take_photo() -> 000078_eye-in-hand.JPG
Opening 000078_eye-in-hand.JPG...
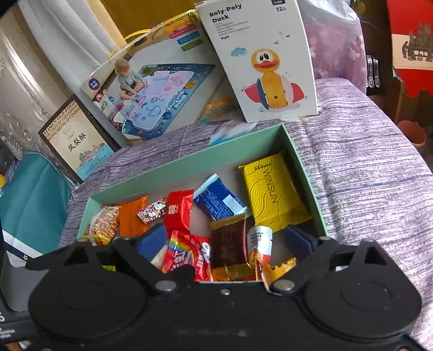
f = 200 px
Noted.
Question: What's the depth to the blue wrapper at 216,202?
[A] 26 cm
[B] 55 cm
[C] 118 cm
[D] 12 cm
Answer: [A] 26 cm

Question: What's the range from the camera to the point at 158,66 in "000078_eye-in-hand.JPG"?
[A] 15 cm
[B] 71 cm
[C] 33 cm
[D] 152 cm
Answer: [C] 33 cm

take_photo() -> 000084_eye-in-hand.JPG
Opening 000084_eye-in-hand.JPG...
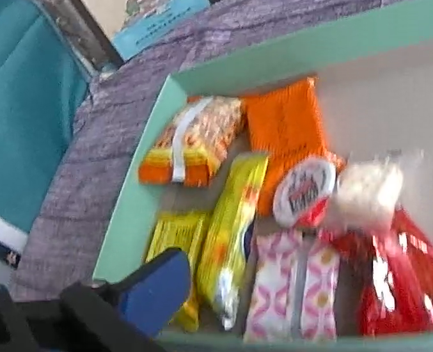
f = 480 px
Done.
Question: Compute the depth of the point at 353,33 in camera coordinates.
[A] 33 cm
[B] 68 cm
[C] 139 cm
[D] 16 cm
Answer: [A] 33 cm

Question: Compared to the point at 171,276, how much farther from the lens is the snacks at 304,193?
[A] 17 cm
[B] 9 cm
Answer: [A] 17 cm

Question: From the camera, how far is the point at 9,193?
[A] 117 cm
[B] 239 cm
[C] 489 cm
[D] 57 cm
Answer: [D] 57 cm

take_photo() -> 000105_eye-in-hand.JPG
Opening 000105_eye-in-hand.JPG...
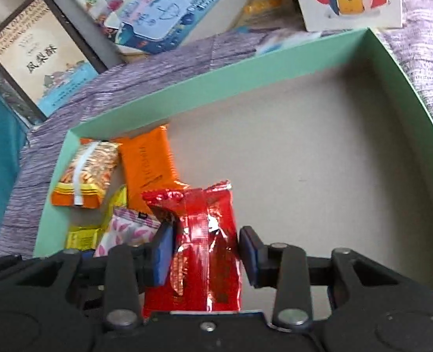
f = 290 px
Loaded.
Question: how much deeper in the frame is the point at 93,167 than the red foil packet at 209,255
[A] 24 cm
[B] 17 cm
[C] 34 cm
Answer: [B] 17 cm

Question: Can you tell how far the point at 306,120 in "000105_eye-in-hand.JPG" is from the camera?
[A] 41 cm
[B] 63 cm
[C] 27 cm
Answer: [C] 27 cm

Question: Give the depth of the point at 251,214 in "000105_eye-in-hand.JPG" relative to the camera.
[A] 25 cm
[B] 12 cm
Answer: [A] 25 cm

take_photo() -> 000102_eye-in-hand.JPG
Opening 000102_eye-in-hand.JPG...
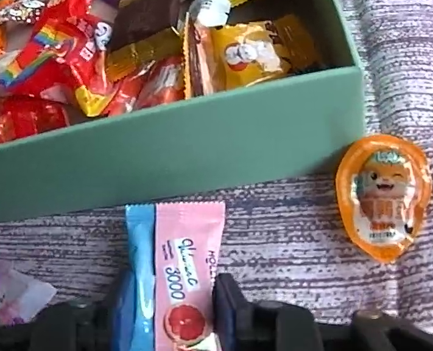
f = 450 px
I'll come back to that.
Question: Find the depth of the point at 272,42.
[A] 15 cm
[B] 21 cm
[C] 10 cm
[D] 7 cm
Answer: [B] 21 cm

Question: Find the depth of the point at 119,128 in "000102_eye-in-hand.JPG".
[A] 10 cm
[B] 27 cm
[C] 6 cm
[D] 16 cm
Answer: [D] 16 cm

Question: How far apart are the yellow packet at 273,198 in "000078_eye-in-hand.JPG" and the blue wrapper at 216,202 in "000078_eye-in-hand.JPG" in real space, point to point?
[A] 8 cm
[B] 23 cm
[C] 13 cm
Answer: [A] 8 cm

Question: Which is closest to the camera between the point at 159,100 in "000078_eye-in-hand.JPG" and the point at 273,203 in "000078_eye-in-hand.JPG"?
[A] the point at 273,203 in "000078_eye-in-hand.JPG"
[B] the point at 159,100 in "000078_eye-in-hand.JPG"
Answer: [A] the point at 273,203 in "000078_eye-in-hand.JPG"

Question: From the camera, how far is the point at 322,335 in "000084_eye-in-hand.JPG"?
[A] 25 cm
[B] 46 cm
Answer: [A] 25 cm

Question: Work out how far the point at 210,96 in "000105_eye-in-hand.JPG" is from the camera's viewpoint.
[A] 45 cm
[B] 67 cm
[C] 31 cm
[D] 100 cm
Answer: [C] 31 cm

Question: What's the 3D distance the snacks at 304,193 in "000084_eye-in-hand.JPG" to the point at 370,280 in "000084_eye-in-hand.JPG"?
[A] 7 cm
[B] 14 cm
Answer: [A] 7 cm

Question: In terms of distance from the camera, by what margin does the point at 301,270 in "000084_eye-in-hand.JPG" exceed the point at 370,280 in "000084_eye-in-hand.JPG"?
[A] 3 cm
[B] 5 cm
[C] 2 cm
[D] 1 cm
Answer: [B] 5 cm

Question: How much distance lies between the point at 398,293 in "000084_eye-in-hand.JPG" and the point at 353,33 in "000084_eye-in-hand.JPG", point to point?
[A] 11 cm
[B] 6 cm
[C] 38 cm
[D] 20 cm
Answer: [D] 20 cm

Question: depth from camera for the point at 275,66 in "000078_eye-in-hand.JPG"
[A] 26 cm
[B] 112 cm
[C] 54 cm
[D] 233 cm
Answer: [A] 26 cm

